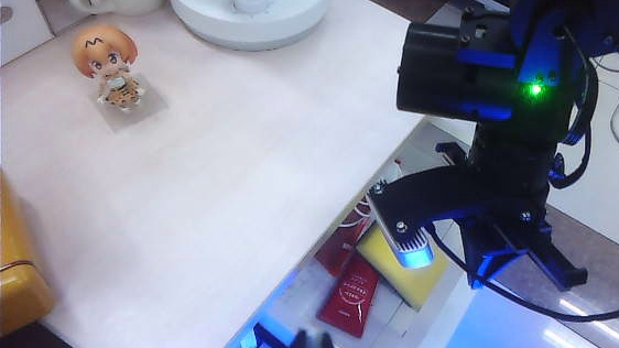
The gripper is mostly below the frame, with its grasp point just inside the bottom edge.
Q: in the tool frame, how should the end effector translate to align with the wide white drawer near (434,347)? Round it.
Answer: The move is 3 in to the right and 12 in down.
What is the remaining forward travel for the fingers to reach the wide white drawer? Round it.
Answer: 9 in from the fingertips.
